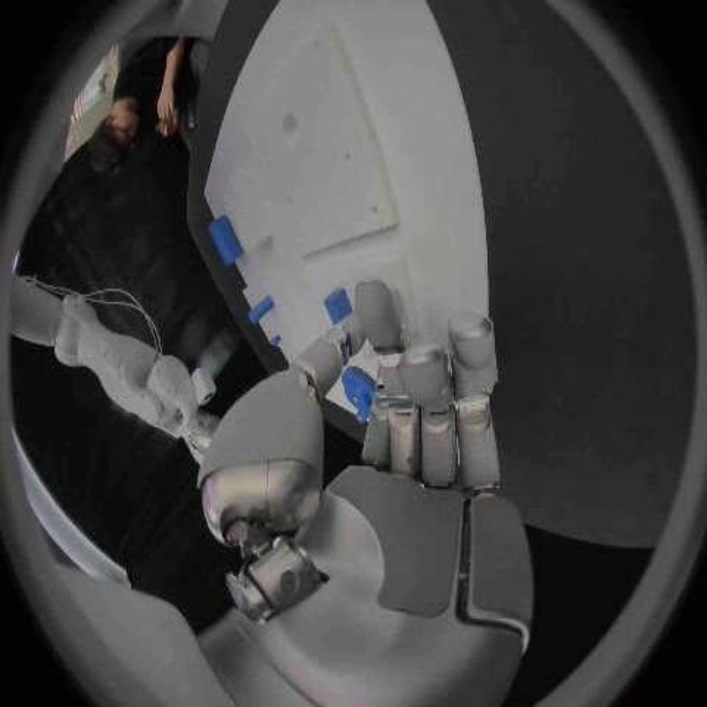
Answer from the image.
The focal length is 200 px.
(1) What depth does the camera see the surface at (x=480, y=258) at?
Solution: 9.2 cm.
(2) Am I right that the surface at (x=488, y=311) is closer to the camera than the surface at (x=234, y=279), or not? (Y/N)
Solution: Y
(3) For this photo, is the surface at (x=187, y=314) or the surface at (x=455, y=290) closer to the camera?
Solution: The surface at (x=455, y=290) is closer to the camera.
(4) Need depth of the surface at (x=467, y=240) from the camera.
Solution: Its depth is about 9.1 cm.
